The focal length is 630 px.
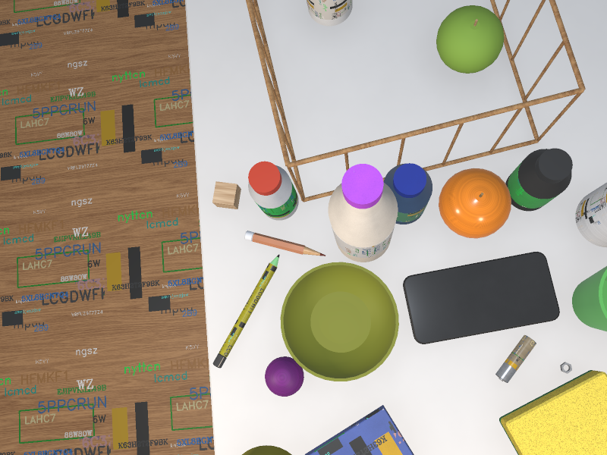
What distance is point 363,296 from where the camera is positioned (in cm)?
66.1

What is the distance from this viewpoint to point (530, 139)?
0.680m

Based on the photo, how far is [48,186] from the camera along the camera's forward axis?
1.721 metres

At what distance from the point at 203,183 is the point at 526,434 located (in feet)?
1.379

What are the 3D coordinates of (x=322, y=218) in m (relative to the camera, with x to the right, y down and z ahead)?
(0.021, -0.010, 0.687)

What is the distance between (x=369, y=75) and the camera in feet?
2.329

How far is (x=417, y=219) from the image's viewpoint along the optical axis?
677 mm

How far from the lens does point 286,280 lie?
0.680m

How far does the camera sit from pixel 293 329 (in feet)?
2.127

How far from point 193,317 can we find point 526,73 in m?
1.141

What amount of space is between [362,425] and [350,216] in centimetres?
23.5

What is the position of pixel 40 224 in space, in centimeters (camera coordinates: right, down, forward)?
(-70.9, -0.9, 170.5)

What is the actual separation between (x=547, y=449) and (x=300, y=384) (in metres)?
0.241

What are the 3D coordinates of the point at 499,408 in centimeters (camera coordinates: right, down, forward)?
(19.8, 18.2, 63.7)

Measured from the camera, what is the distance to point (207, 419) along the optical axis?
62.02 inches

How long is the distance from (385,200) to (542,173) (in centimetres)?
16.6

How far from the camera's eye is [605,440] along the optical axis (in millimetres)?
590

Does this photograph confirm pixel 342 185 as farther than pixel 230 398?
No

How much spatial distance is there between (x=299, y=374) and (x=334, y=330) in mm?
62

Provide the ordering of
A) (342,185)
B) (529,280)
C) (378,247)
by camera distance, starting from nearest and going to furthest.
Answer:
(342,185)
(378,247)
(529,280)

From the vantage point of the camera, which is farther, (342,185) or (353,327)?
(353,327)

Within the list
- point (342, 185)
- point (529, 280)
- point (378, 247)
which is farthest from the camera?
point (529, 280)

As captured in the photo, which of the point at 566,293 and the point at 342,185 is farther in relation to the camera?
the point at 566,293
